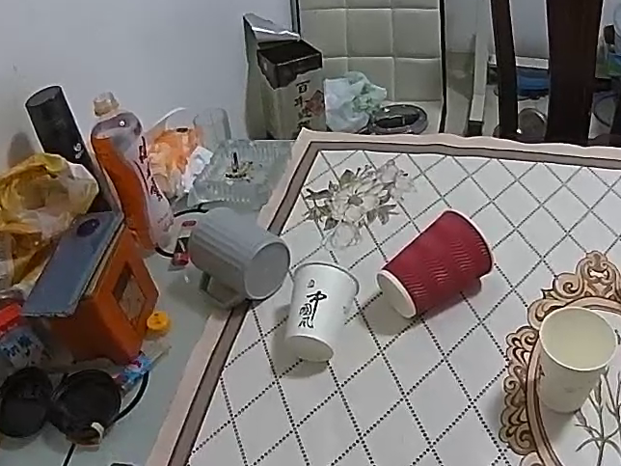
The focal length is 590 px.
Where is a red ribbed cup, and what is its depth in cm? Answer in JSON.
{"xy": [445, 260], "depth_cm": 65.8}
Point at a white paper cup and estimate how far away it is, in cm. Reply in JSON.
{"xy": [580, 342], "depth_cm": 54.2}
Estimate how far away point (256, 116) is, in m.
1.400
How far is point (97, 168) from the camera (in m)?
0.722
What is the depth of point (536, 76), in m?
2.363
